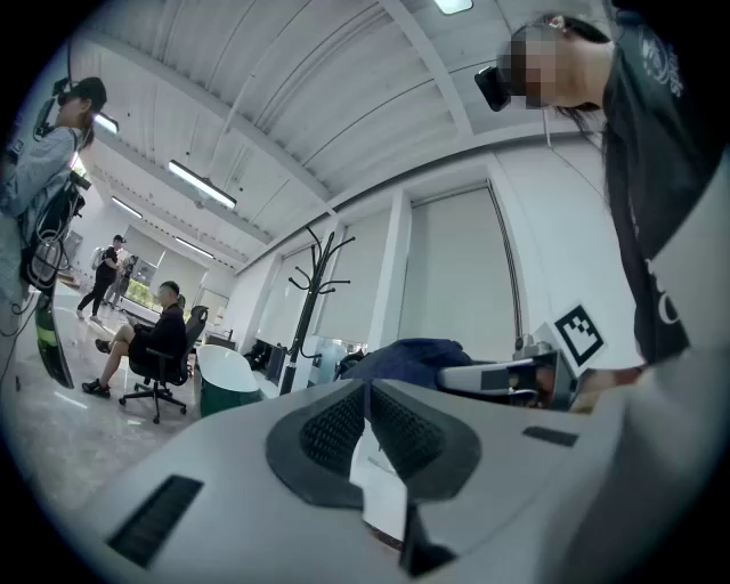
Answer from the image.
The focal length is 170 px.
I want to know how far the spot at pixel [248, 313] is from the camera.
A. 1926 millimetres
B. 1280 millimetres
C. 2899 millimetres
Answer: C
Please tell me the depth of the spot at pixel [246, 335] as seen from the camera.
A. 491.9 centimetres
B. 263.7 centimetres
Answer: B
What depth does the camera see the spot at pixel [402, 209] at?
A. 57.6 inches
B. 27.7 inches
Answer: A
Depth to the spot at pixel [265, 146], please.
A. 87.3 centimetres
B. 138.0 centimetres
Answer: B
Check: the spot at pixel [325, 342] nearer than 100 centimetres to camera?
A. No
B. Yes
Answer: A
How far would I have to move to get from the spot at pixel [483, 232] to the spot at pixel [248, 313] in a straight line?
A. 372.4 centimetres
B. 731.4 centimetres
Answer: A
